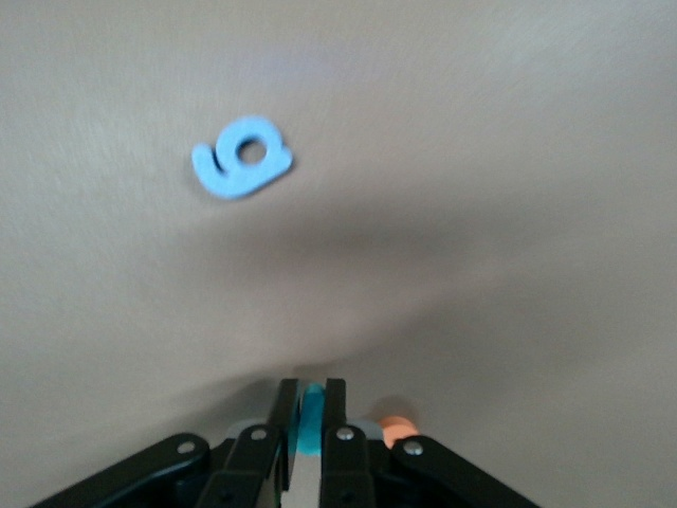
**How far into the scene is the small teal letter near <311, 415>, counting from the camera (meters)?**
Its depth is about 0.154m.

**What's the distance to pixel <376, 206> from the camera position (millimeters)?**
168mm or so.

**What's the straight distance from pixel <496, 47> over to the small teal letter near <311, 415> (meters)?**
Around 0.164m, point to point.

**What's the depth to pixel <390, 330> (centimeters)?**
Approximately 17.6cm.

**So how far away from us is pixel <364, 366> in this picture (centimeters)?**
The camera is 17.7cm from pixel <364, 366>.

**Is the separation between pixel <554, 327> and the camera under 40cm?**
Yep

